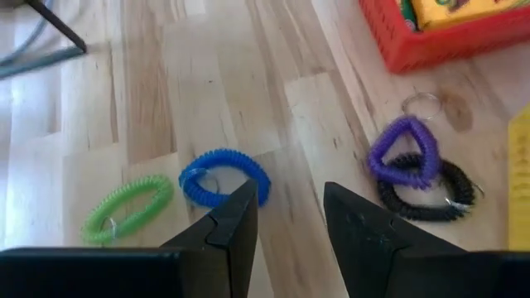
Is the purple coil seen at 407,124 wider than 3 inches across? True or false? -> false
To be placed on the black coil seen at 409,161, does the green coil seen at 96,236 have to go down or up in the frame? -> up
Which direction, right or left, would a robot push the green coil seen at 96,236 to get it to the purple coil seen at 407,124? -> right
Which direction in the image, down or up, should the purple coil seen at 407,124 be moved toward the green coil seen at 96,236? -> down
Pretend the robot grabs the green coil seen at 96,236 and brings it to the black coil seen at 409,161. Does the gripper carry it left or right in the frame? -> right
